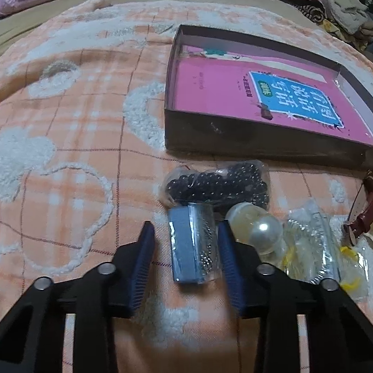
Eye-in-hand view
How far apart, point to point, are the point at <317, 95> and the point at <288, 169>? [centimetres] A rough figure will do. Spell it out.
Seventeen centimetres.

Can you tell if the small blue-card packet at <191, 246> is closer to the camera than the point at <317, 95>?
Yes.

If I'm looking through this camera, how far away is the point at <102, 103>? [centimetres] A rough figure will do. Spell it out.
Twenty centimetres.

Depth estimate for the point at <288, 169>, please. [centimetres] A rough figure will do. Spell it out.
Seventeen centimetres.

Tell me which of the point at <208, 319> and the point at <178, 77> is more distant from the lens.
The point at <178, 77>.

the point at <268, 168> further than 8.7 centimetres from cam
Yes.

